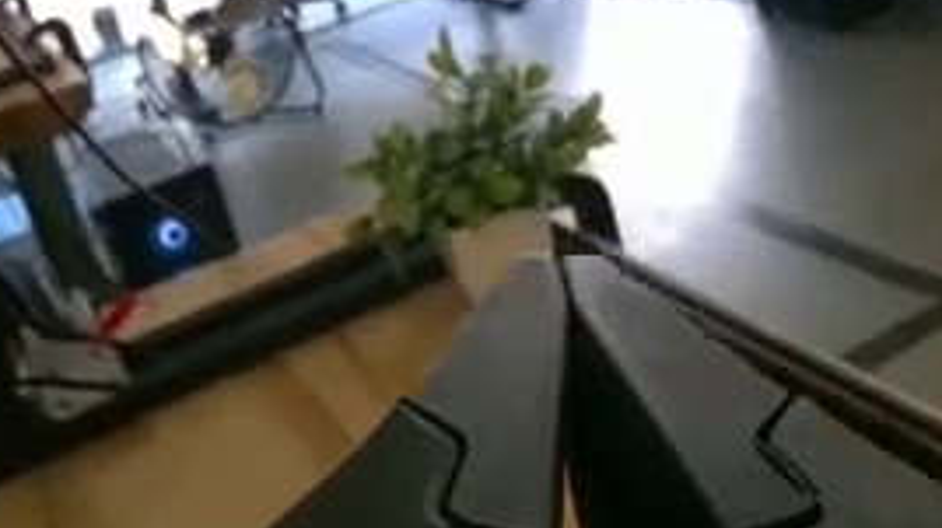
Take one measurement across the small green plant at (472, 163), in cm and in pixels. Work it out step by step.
Real size ≈ 13.5 cm
Edge pixels: (421, 238), (540, 65)
Size in pixels = √((540 - 421)² + (238 - 65)²) = 210 px
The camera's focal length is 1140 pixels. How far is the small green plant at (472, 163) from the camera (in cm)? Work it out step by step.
Depth = focal length × real size / size in pixels = 1140 × 13.5 / 210 = 73.3 cm
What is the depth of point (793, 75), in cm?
340.3
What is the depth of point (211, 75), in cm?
406.5
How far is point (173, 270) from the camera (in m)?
2.340
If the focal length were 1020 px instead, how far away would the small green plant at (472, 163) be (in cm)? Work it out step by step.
Depth = focal length × real size / size in pixels = 1020 × 13.5 / 210 = 65.6 cm
